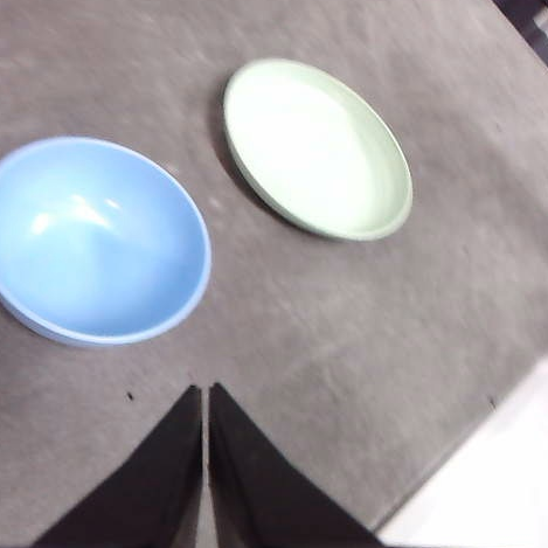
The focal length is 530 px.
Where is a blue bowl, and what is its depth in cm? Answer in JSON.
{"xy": [94, 240], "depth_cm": 35.3}
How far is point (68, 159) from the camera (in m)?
0.33
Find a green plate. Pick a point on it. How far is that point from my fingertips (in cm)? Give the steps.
Where the fingertips would meet: pixel (210, 400), depth ≈ 12.3 cm
Green plate: pixel (317, 147), depth ≈ 51.7 cm
Forward = object depth - fingertip depth = 51.7 - 12.3 = 39.4 cm
Right of the fingertips ≈ 10.7 cm
Down from the fingertips ≈ -15.2 cm
Total distance = √(forward² + right² + down²) = √(39.4² + 10.7² + (-15.2)²) = 43.6 cm
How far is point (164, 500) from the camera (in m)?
0.08
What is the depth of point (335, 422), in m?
0.38
